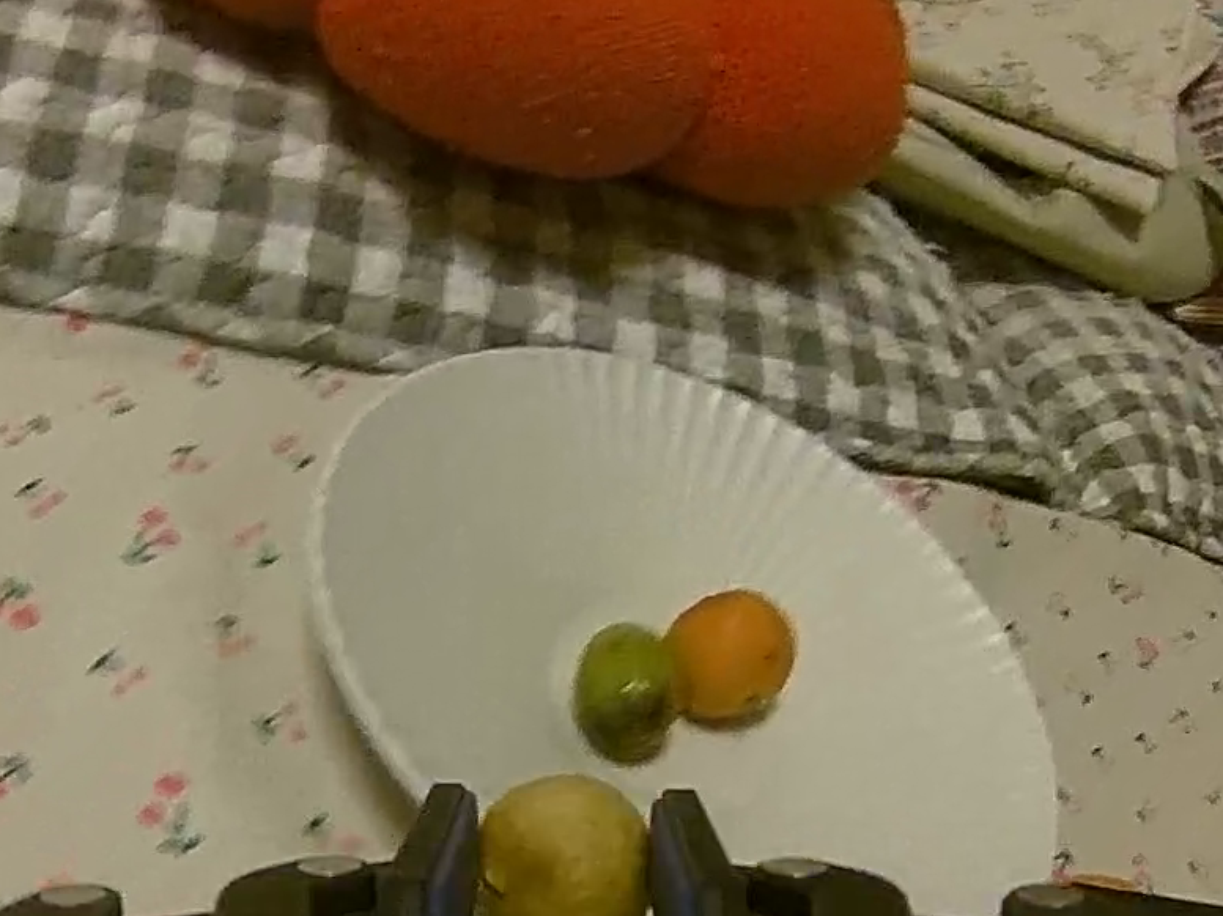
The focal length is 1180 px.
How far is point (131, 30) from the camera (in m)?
0.34
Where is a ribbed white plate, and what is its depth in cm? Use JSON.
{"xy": [523, 499], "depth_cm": 32.4}
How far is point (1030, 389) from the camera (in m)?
0.56
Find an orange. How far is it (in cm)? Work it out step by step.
Pixel: (734, 649)
Edge pixels: (724, 590), (742, 721)
Span in the image = sqrt((742 - 724)^2 + (721 - 590)^2) = 132 px
Actual span: about 3.5 cm
Depth = focal length * actual span / span in the image = 1180 * 3.5 / 132 = 31.3 cm
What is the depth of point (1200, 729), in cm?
42.1
